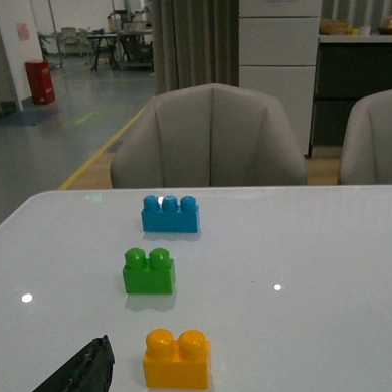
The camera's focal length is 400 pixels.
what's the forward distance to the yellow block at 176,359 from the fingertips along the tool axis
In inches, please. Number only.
8.0
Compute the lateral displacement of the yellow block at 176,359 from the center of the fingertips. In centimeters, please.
5.7 left
